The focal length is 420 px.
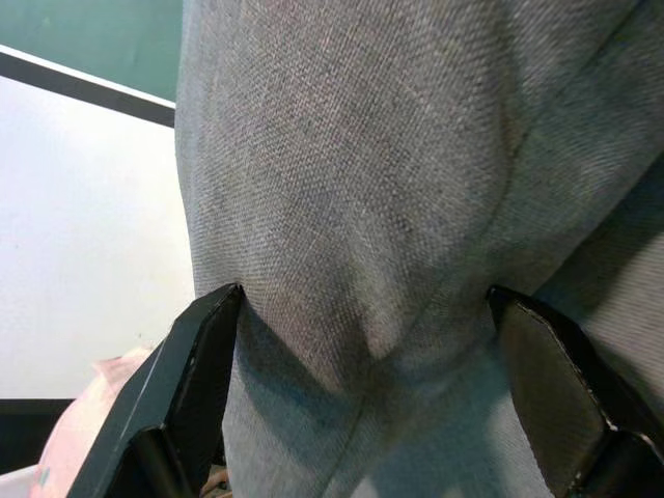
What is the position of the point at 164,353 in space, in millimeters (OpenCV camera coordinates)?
(-32, 21, 79)

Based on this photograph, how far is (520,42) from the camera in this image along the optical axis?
6.6 cm

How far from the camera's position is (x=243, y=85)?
89mm

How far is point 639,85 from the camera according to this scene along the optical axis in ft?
0.259

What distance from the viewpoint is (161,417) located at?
0.219ft

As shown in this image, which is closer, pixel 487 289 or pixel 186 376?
pixel 186 376

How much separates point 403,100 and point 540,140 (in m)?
0.027

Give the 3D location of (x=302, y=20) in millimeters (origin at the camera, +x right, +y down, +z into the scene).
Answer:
(-6, -40, 76)

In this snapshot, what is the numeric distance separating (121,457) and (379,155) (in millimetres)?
63

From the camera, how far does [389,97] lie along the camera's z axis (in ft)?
0.240

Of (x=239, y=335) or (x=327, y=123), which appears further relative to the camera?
(x=239, y=335)

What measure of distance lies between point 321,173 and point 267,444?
76 mm

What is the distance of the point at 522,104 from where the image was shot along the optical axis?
0.237 feet

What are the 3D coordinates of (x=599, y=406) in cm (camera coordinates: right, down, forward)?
(4.4, 2.7, 7.0)

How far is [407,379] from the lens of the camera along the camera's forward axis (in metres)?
0.106

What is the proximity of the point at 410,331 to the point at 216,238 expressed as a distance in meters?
0.053

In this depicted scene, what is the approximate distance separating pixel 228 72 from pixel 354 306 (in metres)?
0.058

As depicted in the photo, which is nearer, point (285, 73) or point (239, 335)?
point (285, 73)

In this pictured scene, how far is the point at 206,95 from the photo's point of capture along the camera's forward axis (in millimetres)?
102

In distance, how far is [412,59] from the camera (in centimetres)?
7.0

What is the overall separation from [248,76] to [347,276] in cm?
4.6
